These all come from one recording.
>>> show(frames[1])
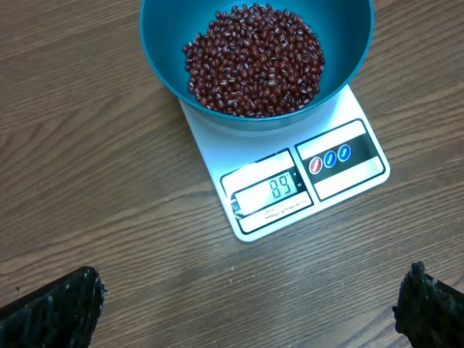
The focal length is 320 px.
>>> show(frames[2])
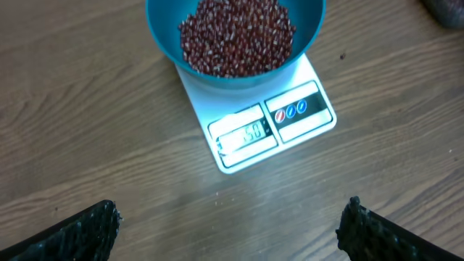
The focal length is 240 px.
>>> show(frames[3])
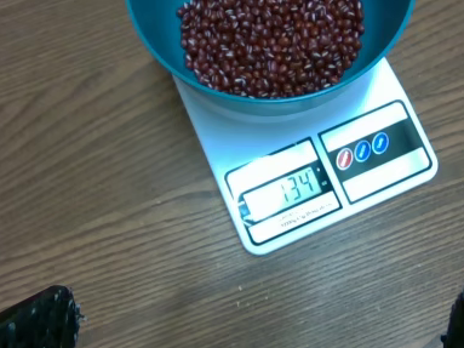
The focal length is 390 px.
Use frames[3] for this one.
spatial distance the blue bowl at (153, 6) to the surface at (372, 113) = 17 cm
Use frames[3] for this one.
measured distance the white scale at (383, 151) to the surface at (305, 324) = 13 cm
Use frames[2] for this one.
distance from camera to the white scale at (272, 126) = 28 cm
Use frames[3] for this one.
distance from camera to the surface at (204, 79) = 26 cm
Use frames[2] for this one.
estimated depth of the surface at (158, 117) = 30 cm
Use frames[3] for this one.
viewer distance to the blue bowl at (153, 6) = 25 cm
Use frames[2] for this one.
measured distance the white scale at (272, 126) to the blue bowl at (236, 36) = 11 cm
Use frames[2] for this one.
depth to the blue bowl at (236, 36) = 26 cm
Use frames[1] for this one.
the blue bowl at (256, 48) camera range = 27 cm
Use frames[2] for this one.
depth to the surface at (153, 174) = 29 cm
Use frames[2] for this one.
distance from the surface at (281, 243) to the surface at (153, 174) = 17 cm
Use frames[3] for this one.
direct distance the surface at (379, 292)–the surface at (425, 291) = 3 cm
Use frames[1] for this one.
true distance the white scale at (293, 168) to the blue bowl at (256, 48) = 11 cm
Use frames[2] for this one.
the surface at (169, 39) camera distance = 25 cm
